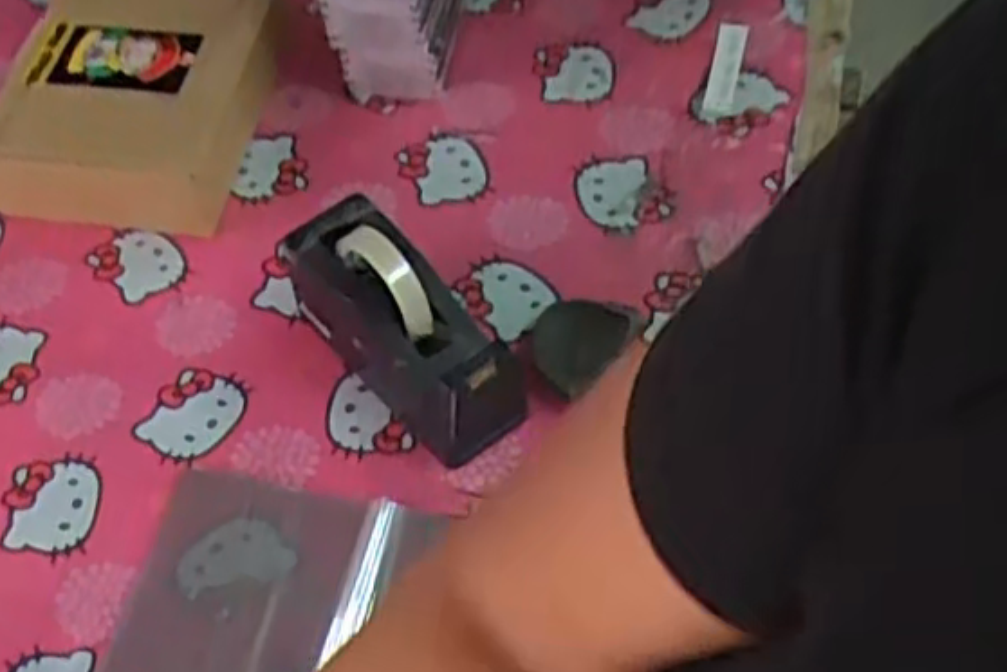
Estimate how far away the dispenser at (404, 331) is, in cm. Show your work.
Edges: (300, 225), (501, 438)
Physical size ~ 21.8 cm
Apparent size = sqrt((501 - 300)**2 + (438 - 225)**2) = 293 px
Focal length ~ 1090 px
Depth = focal length * physical size / apparent size = 1090 * 21.8 / 293 = 81.1 cm
